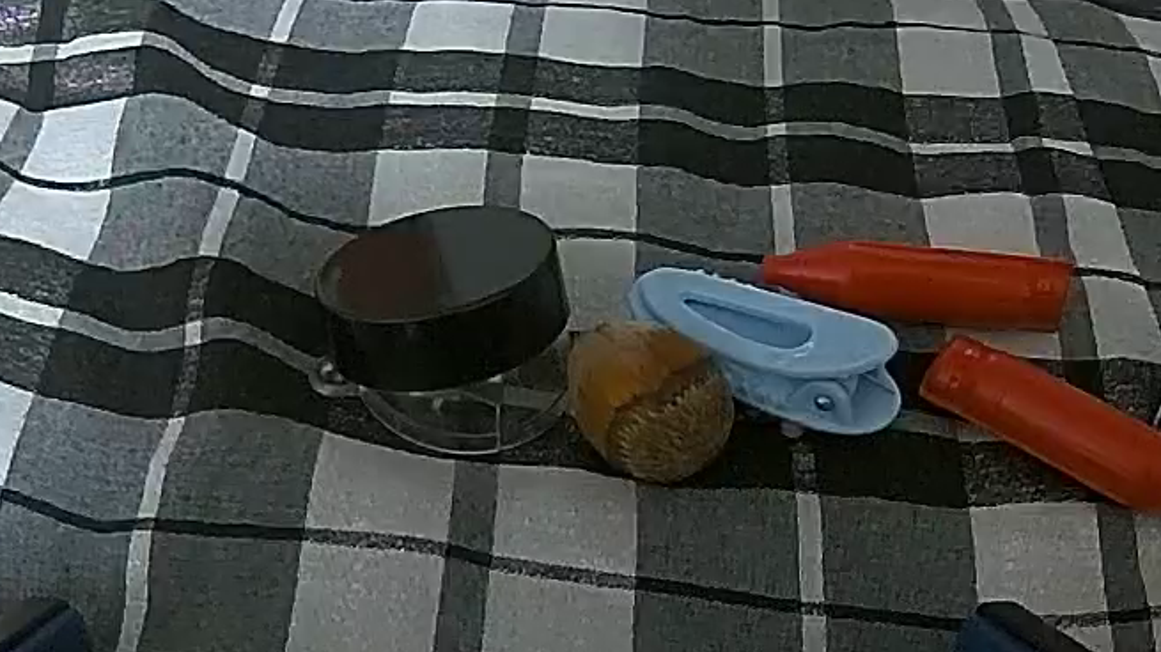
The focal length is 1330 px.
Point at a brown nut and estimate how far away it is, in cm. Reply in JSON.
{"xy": [649, 395], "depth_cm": 16.6}
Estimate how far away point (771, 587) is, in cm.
16.2
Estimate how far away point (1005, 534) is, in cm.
16.8
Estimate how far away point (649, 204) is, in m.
0.209
